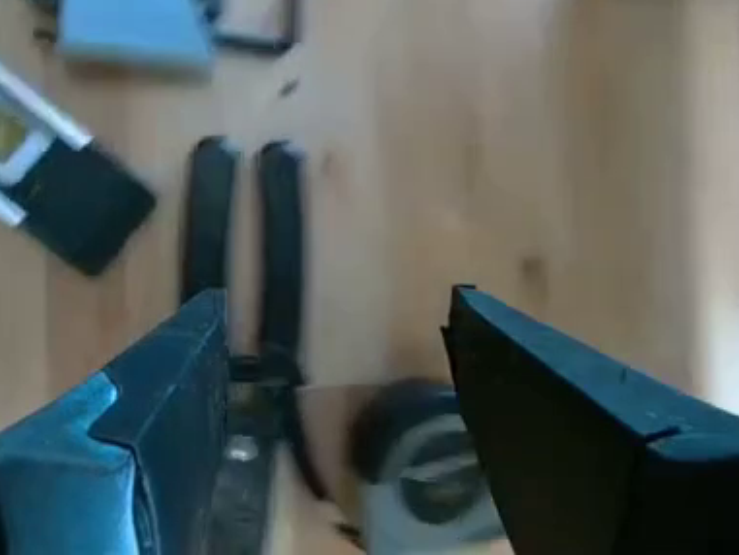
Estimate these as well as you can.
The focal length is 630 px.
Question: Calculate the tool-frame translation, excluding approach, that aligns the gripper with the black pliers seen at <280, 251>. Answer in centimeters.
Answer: left by 1.3 cm and down by 4.4 cm

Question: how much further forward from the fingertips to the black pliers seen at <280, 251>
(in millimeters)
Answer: 123 mm

